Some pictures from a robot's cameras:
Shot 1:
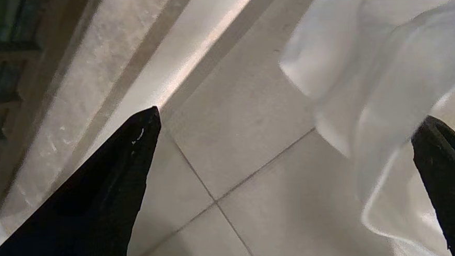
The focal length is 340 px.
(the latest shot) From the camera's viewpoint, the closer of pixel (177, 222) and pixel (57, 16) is pixel (57, 16).
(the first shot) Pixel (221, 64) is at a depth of sixty-eight centimetres.
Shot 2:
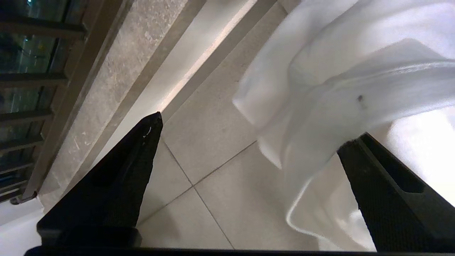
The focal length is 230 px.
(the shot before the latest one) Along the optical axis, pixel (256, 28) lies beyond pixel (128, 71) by twelve centimetres.
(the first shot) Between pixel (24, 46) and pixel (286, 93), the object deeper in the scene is pixel (286, 93).
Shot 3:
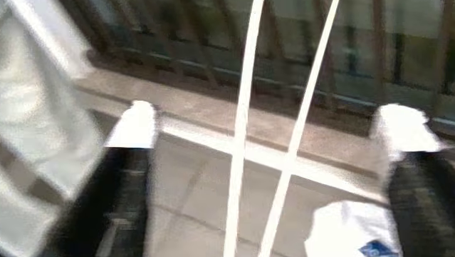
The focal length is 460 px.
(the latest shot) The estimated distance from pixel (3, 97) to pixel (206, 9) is fifty centimetres.
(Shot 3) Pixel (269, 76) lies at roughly one hundred twenty-six centimetres from the camera.
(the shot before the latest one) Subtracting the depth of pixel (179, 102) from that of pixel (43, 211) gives eighteen centimetres.
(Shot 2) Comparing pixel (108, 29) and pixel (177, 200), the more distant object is pixel (177, 200).
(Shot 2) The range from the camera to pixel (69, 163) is sixty-five centimetres.
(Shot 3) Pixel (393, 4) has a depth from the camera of eighty-five centimetres.
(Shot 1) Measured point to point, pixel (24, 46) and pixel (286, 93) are forty-two centimetres apart.
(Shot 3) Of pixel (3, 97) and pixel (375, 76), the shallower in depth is pixel (3, 97).
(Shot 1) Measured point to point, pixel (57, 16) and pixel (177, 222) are sixty centimetres apart.
